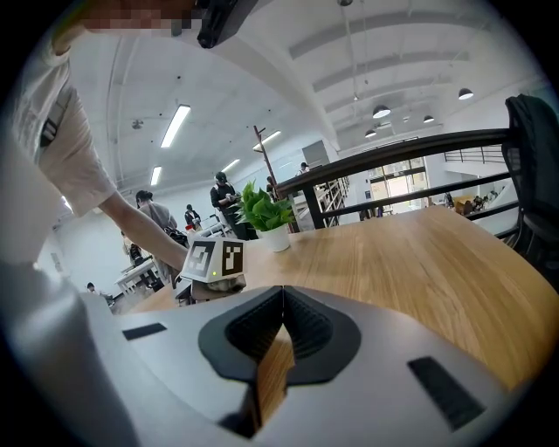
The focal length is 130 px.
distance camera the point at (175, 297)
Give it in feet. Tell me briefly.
The point at (175, 297) sits about 0.5 ft away.
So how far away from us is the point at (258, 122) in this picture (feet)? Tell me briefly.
13.9 ft, roughly.
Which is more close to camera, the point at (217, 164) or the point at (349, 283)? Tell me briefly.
I'd say the point at (349, 283).
